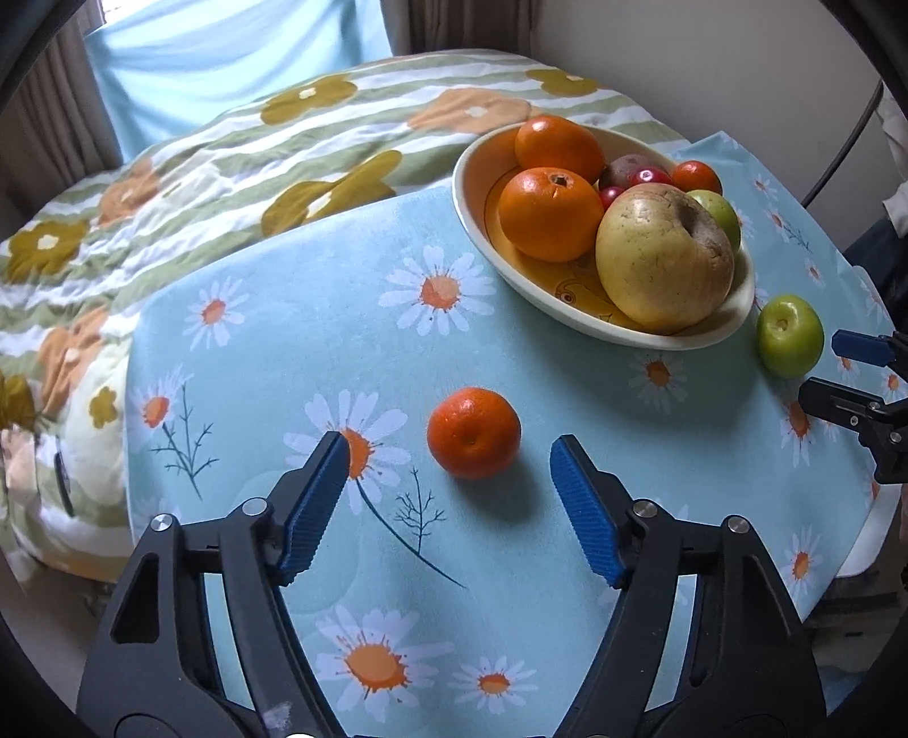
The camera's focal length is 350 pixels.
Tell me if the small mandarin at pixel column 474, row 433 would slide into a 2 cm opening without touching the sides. no
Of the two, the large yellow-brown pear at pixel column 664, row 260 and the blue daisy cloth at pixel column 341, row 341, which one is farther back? the blue daisy cloth
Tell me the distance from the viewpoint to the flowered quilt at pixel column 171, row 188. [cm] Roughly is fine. around 56 cm
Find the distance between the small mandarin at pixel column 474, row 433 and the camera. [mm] around 123 mm
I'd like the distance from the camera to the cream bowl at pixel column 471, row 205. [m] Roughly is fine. around 0.18 m
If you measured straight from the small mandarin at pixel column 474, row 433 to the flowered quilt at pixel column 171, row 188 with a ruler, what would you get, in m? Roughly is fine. around 0.90 m
